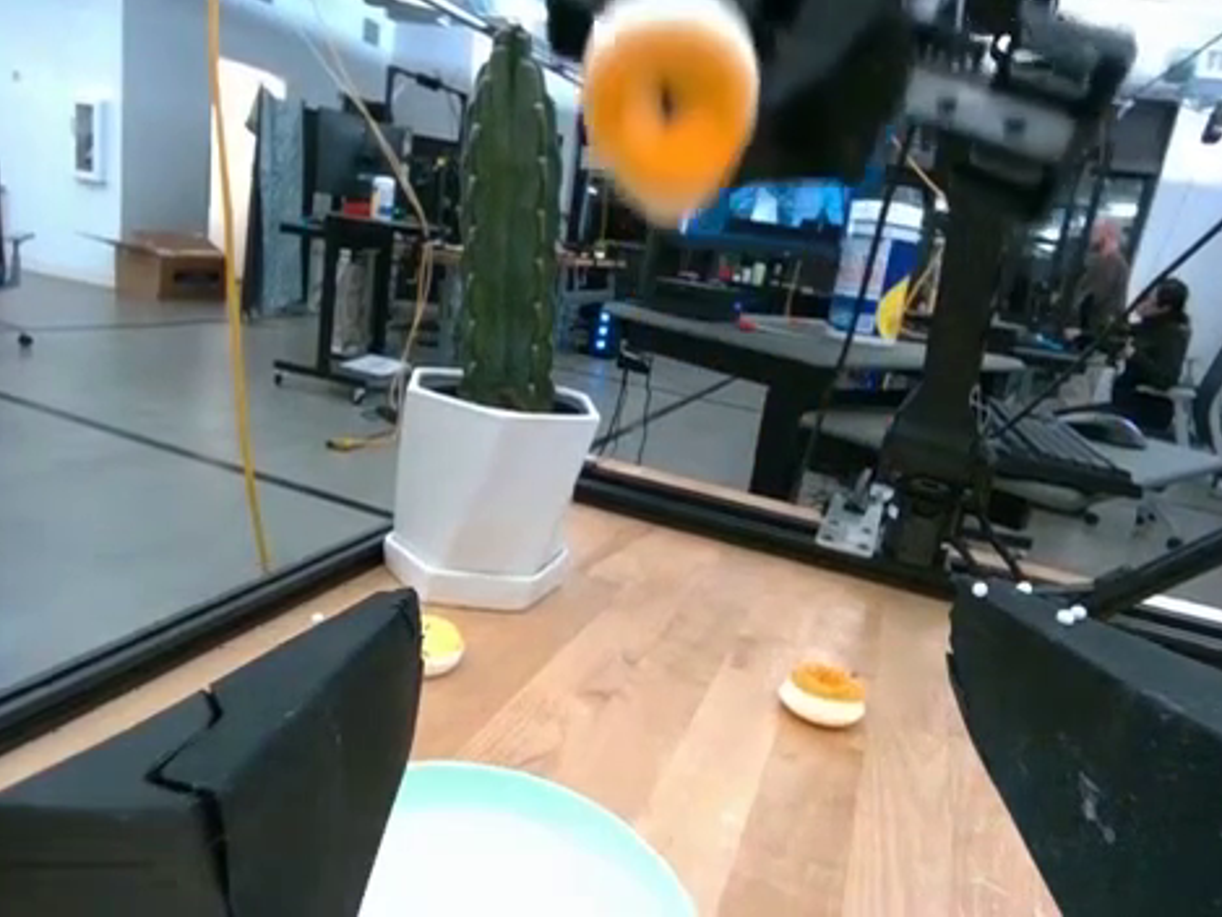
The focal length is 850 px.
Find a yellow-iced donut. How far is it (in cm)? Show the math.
Position in the image: (673, 74)
Opposite edges: (584, 102), (756, 102)
Apparent span = 756 − 584 = 172 px
Actual span ≈ 4.2 cm
Depth = focal length × actual span / apparent span = 850 × 4.2 / 172 = 20.8 cm
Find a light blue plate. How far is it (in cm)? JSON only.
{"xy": [504, 847], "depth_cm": 34.5}
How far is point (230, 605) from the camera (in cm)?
48.6
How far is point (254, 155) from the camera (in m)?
4.726
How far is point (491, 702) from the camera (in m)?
0.462
